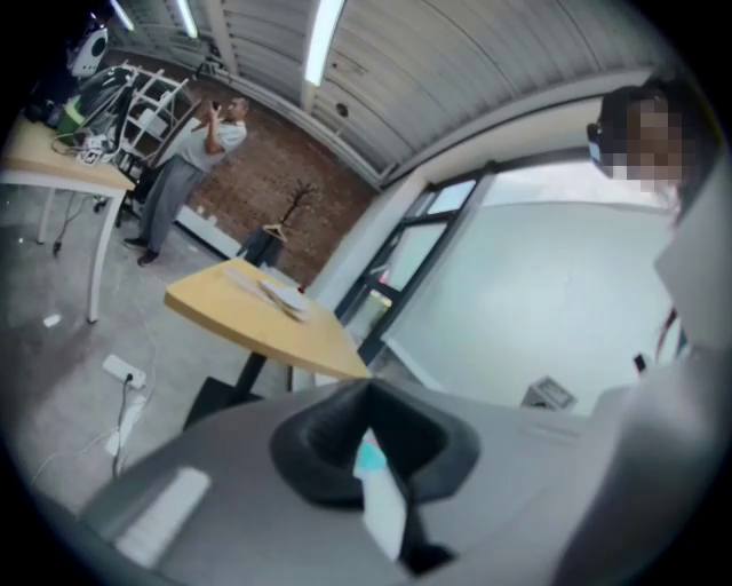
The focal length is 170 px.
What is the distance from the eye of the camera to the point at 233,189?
213.3cm

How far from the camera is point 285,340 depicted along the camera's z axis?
0.438 m

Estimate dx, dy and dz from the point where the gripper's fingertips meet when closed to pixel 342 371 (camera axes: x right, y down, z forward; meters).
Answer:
(-0.083, 0.180, 0.374)

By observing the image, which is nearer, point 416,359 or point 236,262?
point 236,262

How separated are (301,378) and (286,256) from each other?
7.322 feet

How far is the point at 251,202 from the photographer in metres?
2.301

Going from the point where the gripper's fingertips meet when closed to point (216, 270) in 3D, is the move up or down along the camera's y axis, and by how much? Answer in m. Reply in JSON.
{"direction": "up", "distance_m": 0.133}

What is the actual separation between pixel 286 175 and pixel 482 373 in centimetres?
347.0

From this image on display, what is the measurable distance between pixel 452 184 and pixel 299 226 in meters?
2.377

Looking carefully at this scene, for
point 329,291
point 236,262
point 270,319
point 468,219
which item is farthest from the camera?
point 329,291

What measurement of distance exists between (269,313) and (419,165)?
250.8 centimetres

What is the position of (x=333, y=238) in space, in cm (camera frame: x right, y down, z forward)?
(-60.5, -97.8, 292.9)

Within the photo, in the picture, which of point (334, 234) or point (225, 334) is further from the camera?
point (334, 234)

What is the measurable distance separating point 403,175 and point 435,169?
77.1 centimetres

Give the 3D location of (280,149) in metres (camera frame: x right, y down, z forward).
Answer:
(-1.464, -2.441, 2.202)

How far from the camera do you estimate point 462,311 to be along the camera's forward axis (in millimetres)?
932

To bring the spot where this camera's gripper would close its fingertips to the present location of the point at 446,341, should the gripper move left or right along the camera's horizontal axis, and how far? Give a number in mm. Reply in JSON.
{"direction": "right", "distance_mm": 450}

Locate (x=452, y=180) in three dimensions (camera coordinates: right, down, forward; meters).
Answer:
(1.031, -1.382, 1.738)

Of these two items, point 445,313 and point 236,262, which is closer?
point 236,262

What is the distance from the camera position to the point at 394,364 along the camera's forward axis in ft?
3.805

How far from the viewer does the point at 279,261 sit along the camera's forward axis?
271.6 cm

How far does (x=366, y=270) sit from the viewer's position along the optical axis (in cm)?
203.0

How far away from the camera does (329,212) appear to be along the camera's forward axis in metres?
2.789

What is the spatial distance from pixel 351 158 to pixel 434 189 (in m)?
1.442

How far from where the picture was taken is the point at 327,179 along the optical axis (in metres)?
2.620

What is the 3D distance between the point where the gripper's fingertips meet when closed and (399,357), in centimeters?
104.3

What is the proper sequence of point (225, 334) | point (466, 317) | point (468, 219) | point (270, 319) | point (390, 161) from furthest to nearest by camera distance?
point (390, 161) > point (468, 219) > point (466, 317) > point (270, 319) > point (225, 334)
